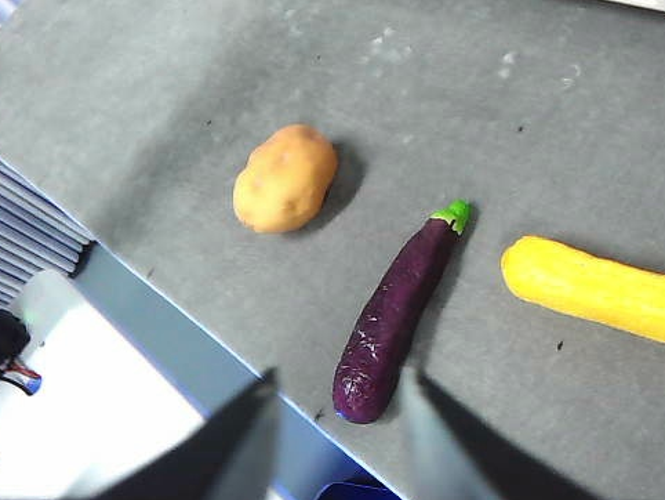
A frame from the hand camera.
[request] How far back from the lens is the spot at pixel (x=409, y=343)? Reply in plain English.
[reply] The range from the camera to the spot at pixel (x=409, y=343) is 39.8 centimetres.
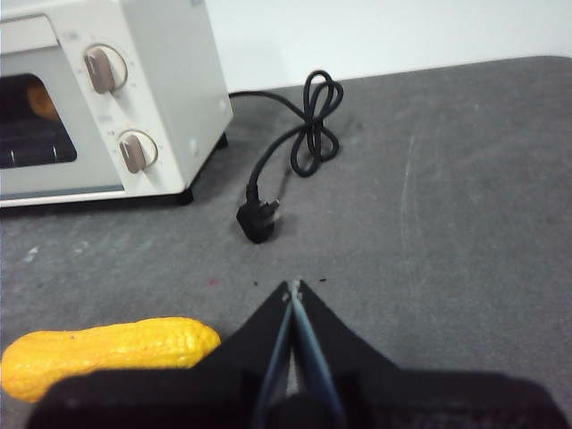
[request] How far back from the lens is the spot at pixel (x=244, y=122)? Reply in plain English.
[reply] The range from the camera to the spot at pixel (x=244, y=122) is 61.9 centimetres.
